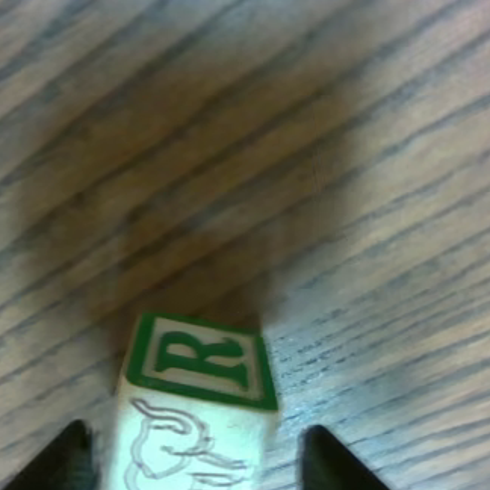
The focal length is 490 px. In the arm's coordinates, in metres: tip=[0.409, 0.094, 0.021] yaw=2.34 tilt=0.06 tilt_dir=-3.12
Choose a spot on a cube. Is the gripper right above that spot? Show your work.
Cube: pixel (195, 422)
Going straight down, the gripper lands at: (209, 448)
Offset right in the picture ≈ -0.002 m
Offset up in the picture ≈ 0.008 m
Picture right, in the arm's axes = (cos(yaw), sin(yaw)) = (cos(2.34), sin(2.34)) = (-0.696, 0.718)
Picture up, in the arm's axes = (-sin(yaw), cos(yaw)) = (-0.718, -0.696)
Move = offset right × picture right + offset up × picture up = -0.002 × (-0.696, 0.718) + 0.008 × (-0.718, -0.696) = (-0.004, -0.007) m
Target = tip + move = (0.409, 0.094) + (-0.004, -0.007) = (0.405, 0.087) m
Length of the move = √((-0.004)² + (-0.007)²) = 0.008 m
Lined up (within 0.02 m)? 0.008 < 0.02, so yes
